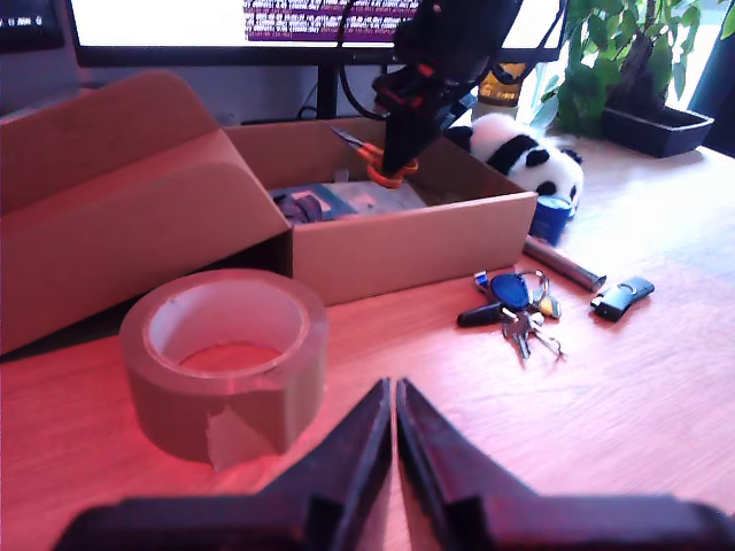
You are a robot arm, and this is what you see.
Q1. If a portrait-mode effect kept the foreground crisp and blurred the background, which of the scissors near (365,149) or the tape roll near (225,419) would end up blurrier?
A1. The scissors

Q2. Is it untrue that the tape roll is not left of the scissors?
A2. Yes

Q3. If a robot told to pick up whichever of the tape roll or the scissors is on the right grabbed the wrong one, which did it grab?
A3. The tape roll

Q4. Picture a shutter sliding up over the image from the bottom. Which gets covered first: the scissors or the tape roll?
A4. The tape roll

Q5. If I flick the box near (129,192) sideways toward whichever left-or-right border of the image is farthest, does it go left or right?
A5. Right

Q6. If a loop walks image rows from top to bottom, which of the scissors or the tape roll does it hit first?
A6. The scissors

